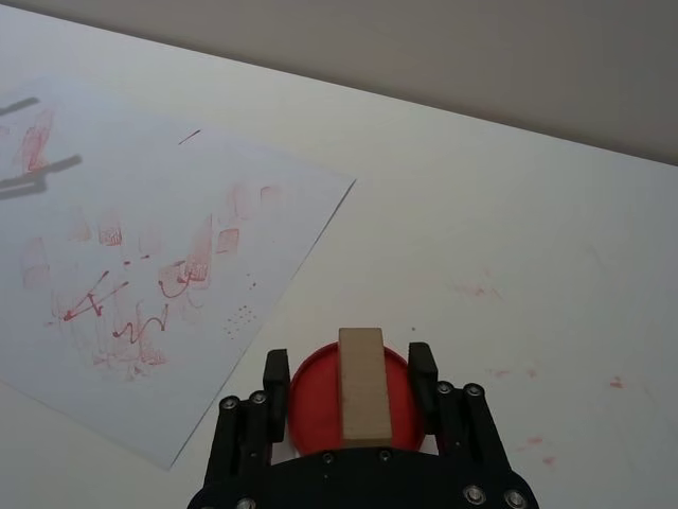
3D dist pixel (20, 325) to pixel (297, 195) (cm): 17.6
3D dist pixel (245, 339) to pixel (540, 489) (cm): 16.6
3D dist pixel (77, 328) to pixel (208, 366) (cm): 7.7
depth reading for pixel (20, 325) (cm): 22.8
pixel (41, 279) distance from viewpoint (cm): 24.1
